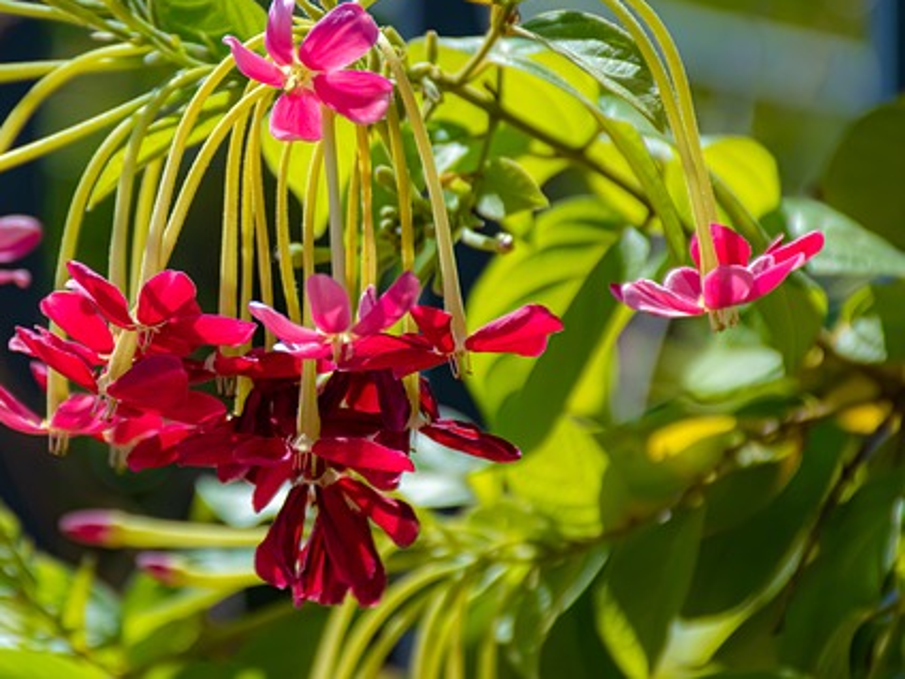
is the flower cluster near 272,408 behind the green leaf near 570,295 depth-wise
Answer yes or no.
no
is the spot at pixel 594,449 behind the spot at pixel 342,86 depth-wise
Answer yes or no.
yes
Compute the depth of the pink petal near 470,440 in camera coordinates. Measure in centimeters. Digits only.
42.2
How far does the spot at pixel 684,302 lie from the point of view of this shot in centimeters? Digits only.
41.0
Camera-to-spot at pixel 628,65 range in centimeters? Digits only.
43.7
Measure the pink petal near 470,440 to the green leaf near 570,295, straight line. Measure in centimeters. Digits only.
12.2
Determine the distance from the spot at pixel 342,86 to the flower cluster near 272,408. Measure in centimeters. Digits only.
5.5
